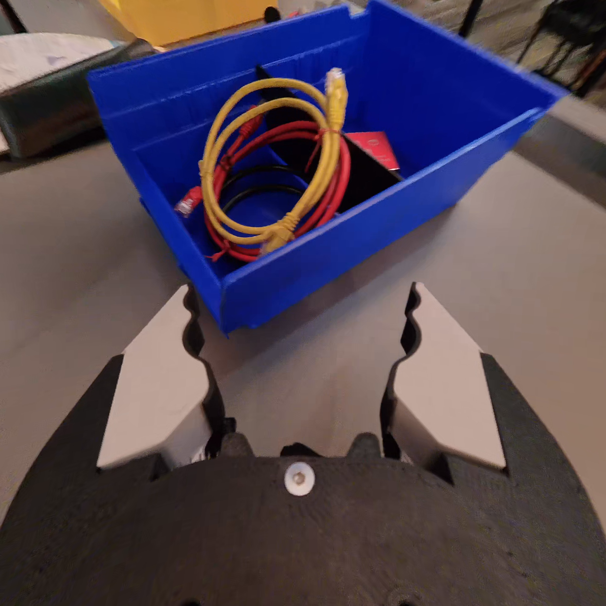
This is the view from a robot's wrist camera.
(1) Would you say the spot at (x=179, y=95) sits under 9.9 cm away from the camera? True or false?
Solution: False
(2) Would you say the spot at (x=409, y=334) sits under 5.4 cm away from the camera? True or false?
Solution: False
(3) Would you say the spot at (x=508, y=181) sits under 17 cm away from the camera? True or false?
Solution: False
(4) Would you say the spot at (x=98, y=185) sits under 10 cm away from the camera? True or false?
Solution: False
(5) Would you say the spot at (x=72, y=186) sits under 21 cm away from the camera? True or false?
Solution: False
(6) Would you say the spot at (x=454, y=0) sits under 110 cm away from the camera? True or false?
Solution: False
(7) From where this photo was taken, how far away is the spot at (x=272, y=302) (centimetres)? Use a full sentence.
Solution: Seen from the camera, the spot at (x=272, y=302) lies at a depth of 17.8 cm.
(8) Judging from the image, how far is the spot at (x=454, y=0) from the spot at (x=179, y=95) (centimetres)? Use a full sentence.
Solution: distance from the spot at (x=454, y=0) to the spot at (x=179, y=95) is roughly 346.3 cm
